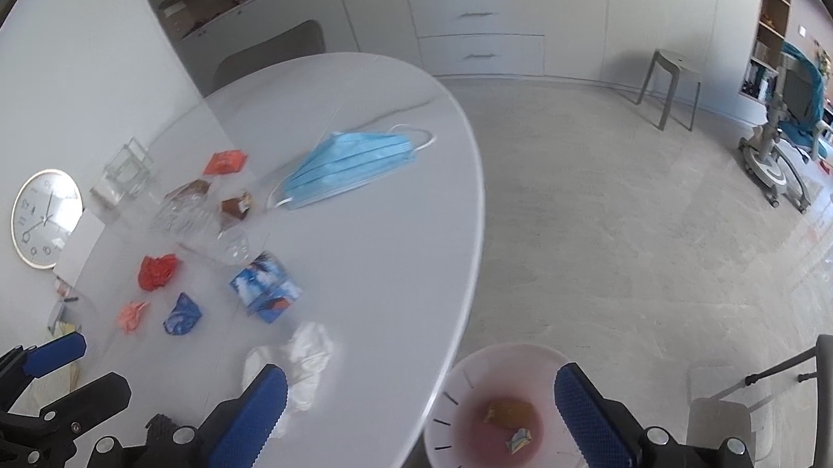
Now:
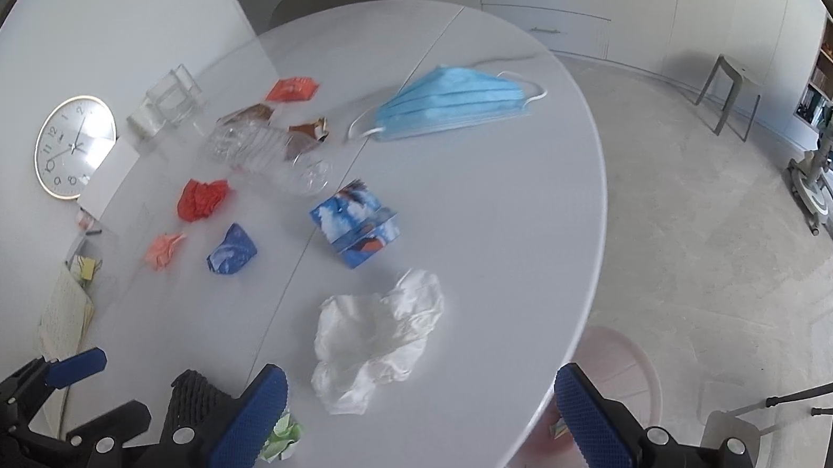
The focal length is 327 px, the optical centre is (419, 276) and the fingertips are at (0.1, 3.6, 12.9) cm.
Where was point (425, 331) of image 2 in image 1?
[316, 370]
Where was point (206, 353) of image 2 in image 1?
[170, 399]
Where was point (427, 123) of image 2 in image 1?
[326, 188]
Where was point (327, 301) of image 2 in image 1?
[250, 352]
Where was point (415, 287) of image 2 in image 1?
[308, 335]
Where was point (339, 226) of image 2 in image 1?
[252, 292]
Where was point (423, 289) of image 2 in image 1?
[315, 336]
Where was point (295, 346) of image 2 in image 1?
[233, 388]
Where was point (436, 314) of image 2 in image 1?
[326, 355]
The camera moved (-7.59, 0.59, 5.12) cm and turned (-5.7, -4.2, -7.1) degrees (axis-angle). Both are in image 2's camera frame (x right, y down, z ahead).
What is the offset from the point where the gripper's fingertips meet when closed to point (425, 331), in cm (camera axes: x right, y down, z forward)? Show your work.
Same point in image 1: (316, 370)
Lens distortion: too large to triangulate
Estimated depth ≈ 20.9 cm
Right of the camera = (x − centre x) × depth ÷ focal length = (425 − 419) × 20.9 ÷ 327 = 0.4 cm
Down from the camera = (y − centre y) × depth ÷ focal length = (331 − 276) × 20.9 ÷ 327 = 3.5 cm
From the fingertips = (right, down, depth) − fingertips = (0.4, 3.5, 20.9) − (0.1, 3.6, 12.9) = (0.3, -0.1, 8.0) cm
Between the fingers? no
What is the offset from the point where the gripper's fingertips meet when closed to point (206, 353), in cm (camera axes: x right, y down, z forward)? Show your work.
Same point in image 1: (170, 399)
Lens distortion: too large to triangulate
Estimated depth ≈ 25.6 cm
Right of the camera ≈ -20.2 cm
Down from the camera ≈ 7.3 cm
From the fingertips = (right, down, depth) − fingertips = (-20.2, 7.3, 25.6) − (0.1, 3.6, 12.9) = (-20.3, 3.7, 12.7) cm
Between the fingers? no
